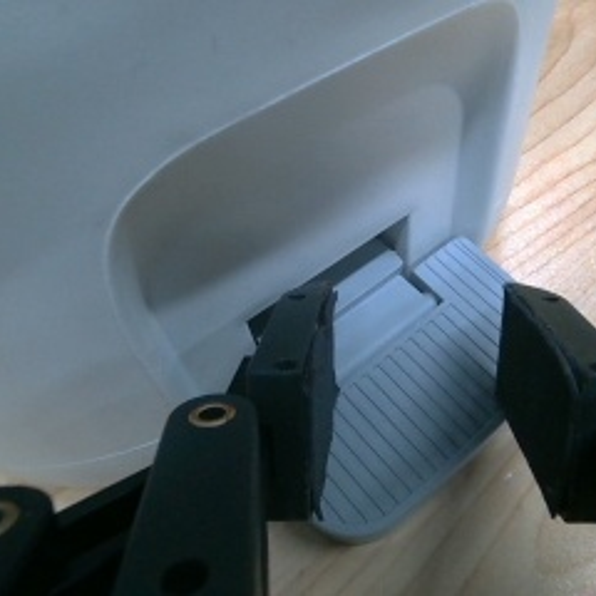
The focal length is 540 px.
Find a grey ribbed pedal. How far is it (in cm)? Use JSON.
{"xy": [418, 413], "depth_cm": 9.6}
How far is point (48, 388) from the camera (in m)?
0.07
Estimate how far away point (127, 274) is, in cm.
6.7
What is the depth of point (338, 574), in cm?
9.8
